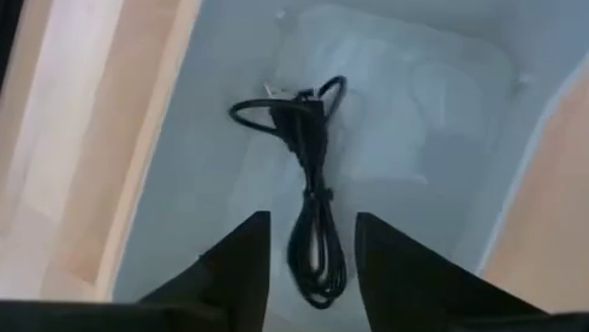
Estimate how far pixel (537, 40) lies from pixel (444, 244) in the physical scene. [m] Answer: 0.104
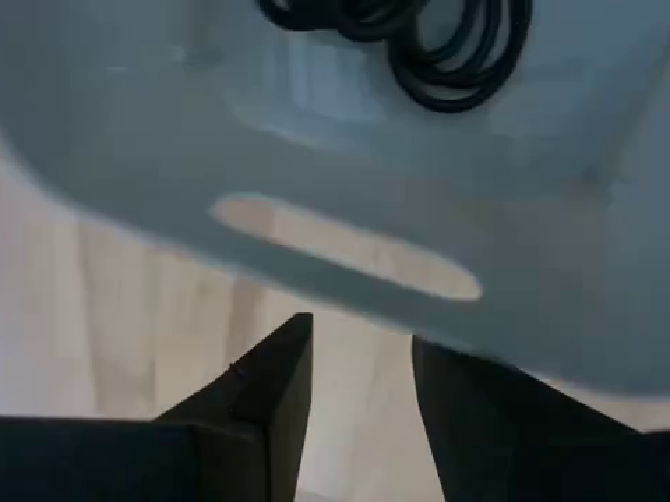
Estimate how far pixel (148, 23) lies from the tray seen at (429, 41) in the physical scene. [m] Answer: 0.088
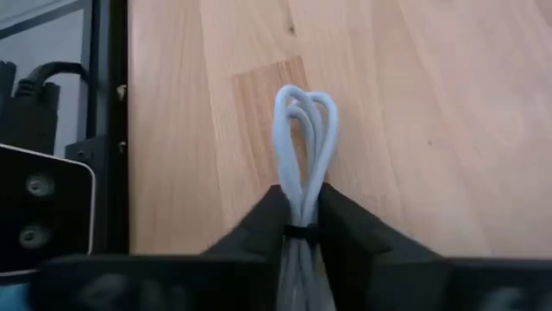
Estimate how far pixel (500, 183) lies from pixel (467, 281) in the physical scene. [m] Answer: 0.065
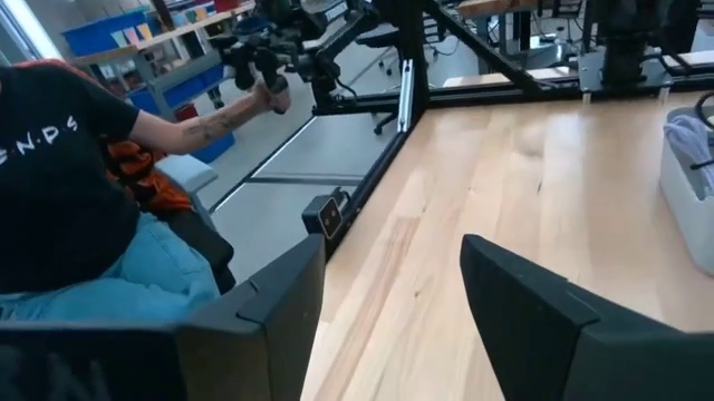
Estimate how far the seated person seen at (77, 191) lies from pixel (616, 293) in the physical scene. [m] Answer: 0.865
